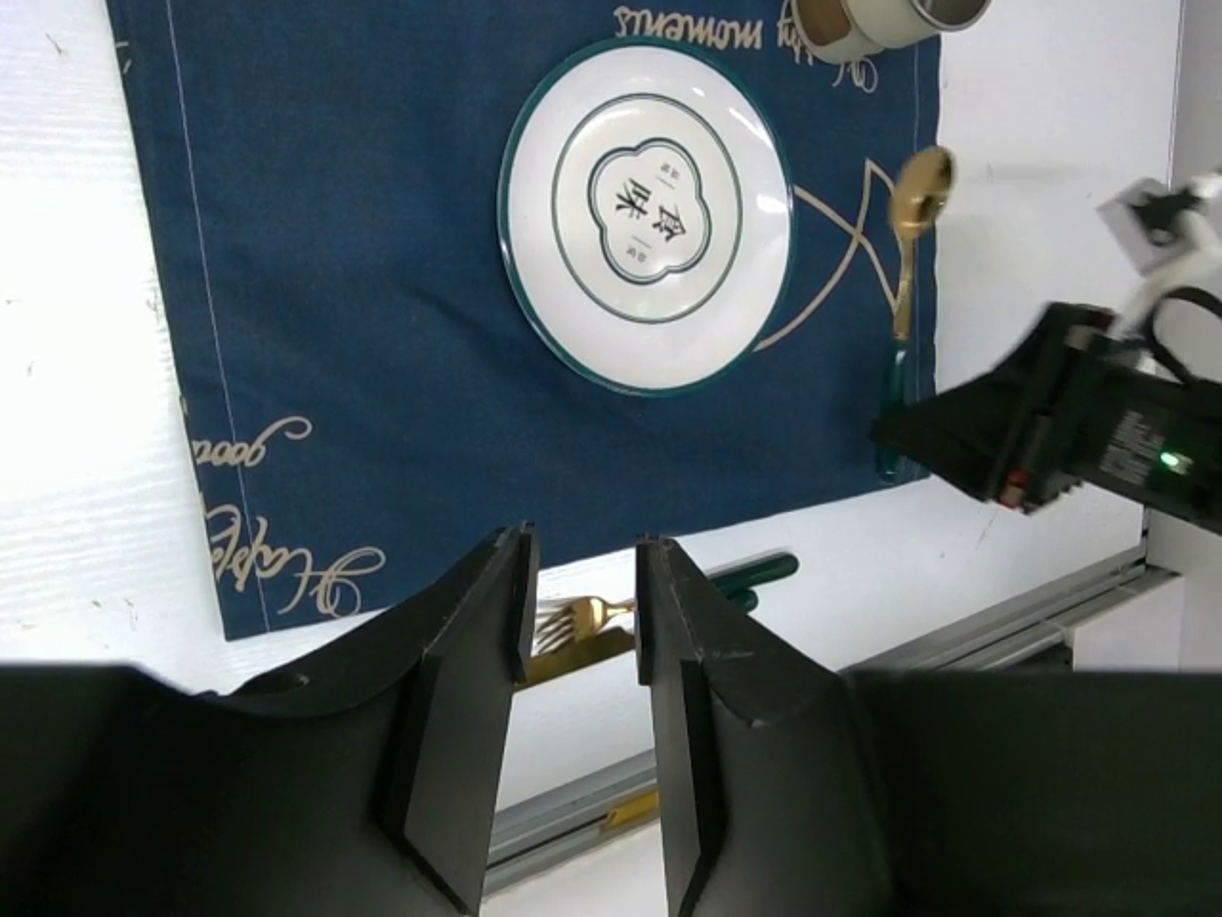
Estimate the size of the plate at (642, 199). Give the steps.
True size ≈ 17.8 cm
Edges: (645, 42), (645, 392)
Apparent size = 392 - 42 = 350 px
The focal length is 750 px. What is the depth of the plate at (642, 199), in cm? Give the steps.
Distance = focal length × true size / apparent size = 750 × 17.8 / 350 = 38.1 cm
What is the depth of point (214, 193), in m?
0.306
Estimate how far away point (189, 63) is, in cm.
29.5
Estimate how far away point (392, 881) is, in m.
0.075
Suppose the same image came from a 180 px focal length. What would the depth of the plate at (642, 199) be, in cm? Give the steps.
Distance = focal length × true size / apparent size = 180 × 17.8 / 350 = 9.2 cm
